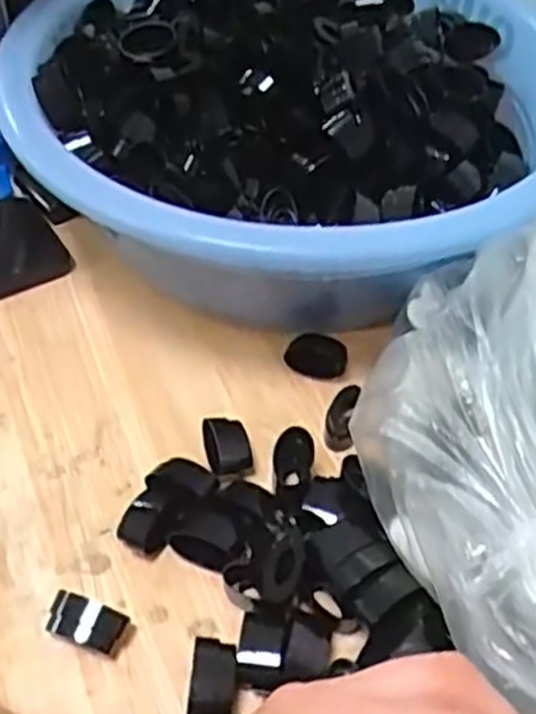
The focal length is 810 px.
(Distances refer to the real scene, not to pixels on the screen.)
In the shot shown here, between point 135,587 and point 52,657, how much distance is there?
4.6cm

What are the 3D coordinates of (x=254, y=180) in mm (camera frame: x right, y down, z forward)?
(-8, -103, 471)

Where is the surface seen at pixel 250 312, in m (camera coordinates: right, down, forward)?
(-0.010, -0.025, 0.456)

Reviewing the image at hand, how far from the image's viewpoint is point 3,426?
1.419 feet

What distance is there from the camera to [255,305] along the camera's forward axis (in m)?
0.45

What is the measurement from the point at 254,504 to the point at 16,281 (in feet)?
0.71

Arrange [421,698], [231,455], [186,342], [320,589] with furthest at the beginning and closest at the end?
[186,342], [231,455], [320,589], [421,698]

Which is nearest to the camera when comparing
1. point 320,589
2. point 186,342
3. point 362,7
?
point 320,589

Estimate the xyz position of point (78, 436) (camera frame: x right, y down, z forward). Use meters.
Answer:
(-0.100, 0.042, 0.424)

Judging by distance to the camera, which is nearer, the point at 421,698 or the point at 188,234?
the point at 421,698

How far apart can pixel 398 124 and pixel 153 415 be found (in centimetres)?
23.1

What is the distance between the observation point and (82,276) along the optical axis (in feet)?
1.69

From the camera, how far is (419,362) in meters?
0.31

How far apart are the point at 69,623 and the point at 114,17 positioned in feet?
1.31

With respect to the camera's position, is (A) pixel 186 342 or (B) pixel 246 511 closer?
(B) pixel 246 511

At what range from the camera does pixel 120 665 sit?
1.121 feet

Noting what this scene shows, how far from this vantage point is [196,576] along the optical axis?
0.37 m

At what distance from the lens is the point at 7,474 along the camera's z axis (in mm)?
406

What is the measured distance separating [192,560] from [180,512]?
0.075 ft

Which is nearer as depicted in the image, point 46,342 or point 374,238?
point 374,238

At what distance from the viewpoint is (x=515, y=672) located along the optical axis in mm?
230

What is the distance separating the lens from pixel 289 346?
0.46 m

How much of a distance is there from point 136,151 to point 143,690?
0.923 ft
